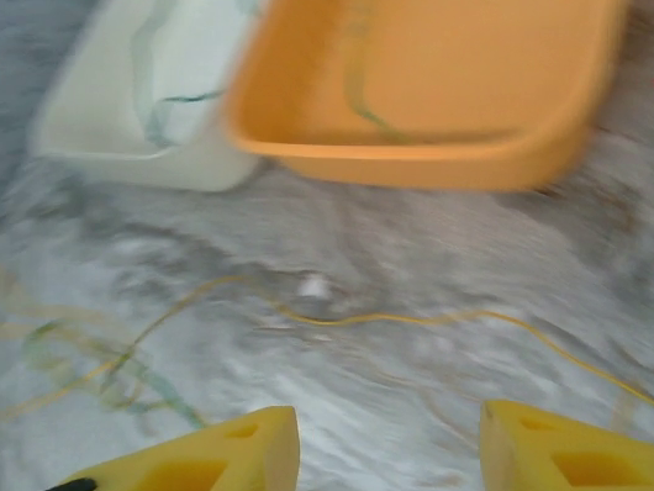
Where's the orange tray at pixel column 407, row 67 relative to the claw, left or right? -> Right.
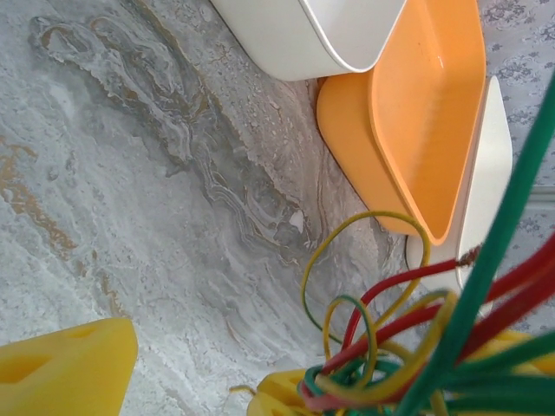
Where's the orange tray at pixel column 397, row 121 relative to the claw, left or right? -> Right.
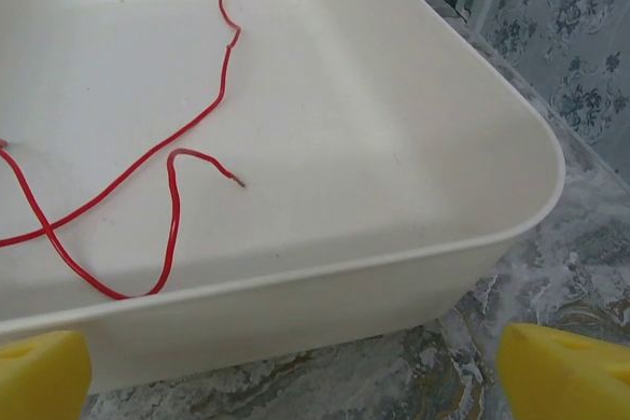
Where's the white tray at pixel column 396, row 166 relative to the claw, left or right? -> Right.
